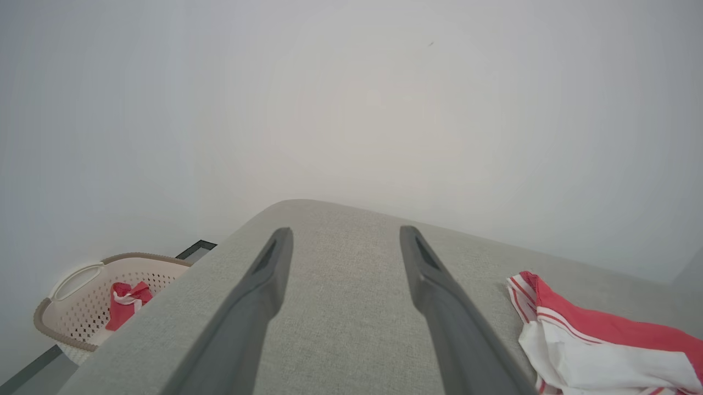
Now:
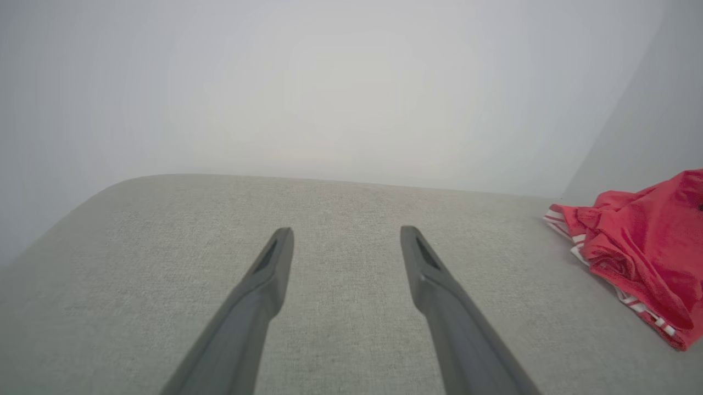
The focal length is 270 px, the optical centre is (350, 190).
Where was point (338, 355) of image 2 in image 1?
hidden
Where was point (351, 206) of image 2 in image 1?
[460, 249]
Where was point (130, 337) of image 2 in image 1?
[321, 298]
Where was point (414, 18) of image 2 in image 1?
[528, 105]
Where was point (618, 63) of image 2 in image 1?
out of view
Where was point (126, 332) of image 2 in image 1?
[318, 294]
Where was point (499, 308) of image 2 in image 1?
[586, 352]
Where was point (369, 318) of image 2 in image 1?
hidden
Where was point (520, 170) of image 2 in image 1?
[625, 250]
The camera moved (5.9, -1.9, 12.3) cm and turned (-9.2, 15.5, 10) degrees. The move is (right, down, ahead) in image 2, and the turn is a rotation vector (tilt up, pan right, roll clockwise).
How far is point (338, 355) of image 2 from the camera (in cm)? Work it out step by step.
In image 1: hidden, so can't triangulate
Estimated depth: about 19.1 cm
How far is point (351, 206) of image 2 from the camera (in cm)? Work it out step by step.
In image 1: (460, 249)
Lens distortion: small
Corrected for the turn = (460, 249) rotated by (9.2, -15.5, -10) degrees = (385, 190)
Parallax in x = 385 - 351 = 34 px
Pixels from centre = 385 - 350 = 35 px
Depth = (focal length * move right - pixels from centre * move ahead) / parallax = (270 * 5.9 - 35 * 12.3) / 34 = (1593 - 430.5) / 34 = 1162.5 / 34 = 34.2 cm
